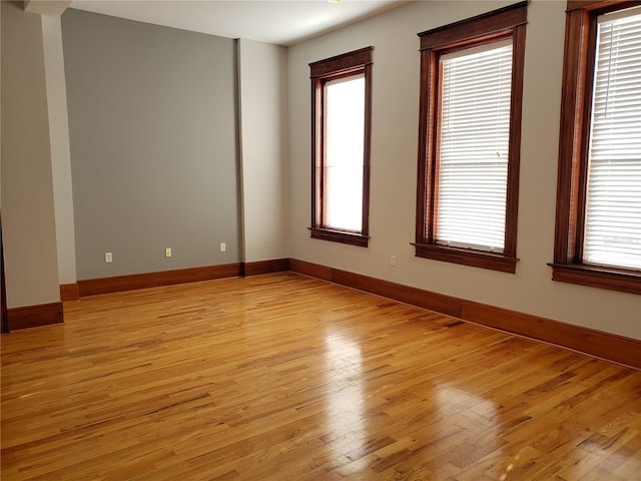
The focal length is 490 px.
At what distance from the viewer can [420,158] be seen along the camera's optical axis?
476 cm

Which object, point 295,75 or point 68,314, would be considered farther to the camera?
point 295,75

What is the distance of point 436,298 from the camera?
4719mm

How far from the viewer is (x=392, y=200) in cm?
513

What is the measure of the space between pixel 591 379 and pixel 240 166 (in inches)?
179

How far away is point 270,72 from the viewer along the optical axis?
6.39m

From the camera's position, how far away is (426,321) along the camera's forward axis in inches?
175

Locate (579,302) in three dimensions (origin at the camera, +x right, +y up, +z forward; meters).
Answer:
(1.90, -0.45, 3.62)

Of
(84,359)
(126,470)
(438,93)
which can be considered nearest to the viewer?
(126,470)

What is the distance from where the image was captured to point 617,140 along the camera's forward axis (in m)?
3.42

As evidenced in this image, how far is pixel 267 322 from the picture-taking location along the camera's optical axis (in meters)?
4.43

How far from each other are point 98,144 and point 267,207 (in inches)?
86.0

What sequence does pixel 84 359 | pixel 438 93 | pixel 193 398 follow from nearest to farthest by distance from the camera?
pixel 193 398, pixel 84 359, pixel 438 93

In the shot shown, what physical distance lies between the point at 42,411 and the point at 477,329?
326cm

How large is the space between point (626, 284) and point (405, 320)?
5.87 ft

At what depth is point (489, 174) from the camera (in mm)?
4273

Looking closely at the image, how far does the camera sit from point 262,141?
252 inches

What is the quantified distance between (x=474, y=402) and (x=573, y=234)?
1.62 metres

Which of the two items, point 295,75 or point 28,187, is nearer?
point 28,187

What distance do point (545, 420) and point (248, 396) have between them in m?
1.66

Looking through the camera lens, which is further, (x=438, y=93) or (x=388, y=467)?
(x=438, y=93)

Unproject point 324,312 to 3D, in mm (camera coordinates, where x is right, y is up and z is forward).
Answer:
(34, -691, 4750)

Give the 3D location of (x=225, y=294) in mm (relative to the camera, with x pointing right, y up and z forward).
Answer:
(-1060, -600, 5508)
